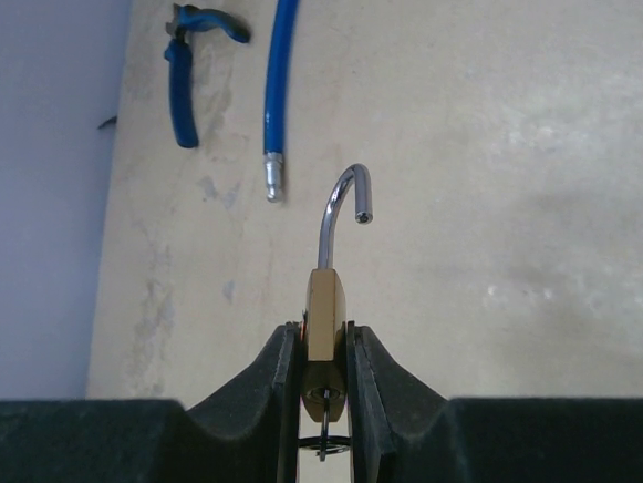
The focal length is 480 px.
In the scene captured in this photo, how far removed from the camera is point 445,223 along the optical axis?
0.21 metres

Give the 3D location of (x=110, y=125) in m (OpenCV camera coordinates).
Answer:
(-0.282, -0.155, 0.647)

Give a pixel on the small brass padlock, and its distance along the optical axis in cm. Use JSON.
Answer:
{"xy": [324, 309], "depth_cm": 13.3}

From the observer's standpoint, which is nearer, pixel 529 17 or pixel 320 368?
pixel 320 368

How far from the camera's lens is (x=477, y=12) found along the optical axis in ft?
0.69

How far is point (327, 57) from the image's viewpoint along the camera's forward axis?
29.0 centimetres

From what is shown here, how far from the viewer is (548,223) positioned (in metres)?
0.17

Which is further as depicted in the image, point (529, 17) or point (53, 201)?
point (53, 201)

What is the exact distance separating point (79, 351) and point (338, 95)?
53.0 centimetres

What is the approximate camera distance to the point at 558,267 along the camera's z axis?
17.0cm

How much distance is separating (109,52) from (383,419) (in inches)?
27.43

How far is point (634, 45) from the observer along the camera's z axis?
158mm

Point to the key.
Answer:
[328,419]

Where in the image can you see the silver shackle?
(339, 202)

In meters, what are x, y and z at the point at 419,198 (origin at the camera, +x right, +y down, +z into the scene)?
(0.046, -0.020, 0.223)

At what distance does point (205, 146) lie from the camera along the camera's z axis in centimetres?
40.8

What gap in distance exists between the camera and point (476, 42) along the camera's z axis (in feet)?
0.68

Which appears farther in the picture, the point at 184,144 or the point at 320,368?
the point at 184,144

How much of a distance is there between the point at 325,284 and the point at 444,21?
153 mm

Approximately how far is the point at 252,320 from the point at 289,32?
0.635 feet
